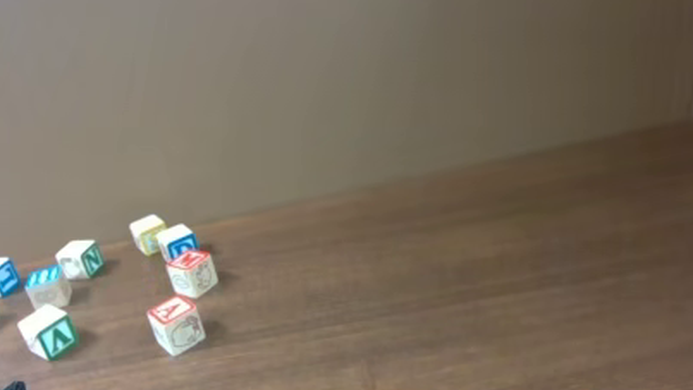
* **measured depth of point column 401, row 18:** 58 centimetres
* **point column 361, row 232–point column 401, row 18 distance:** 22 centimetres
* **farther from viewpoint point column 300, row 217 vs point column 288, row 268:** point column 300, row 217
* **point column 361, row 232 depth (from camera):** 55 centimetres
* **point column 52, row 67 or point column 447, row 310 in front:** point column 447, row 310
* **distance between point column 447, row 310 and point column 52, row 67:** 44 centimetres
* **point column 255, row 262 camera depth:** 53 centimetres
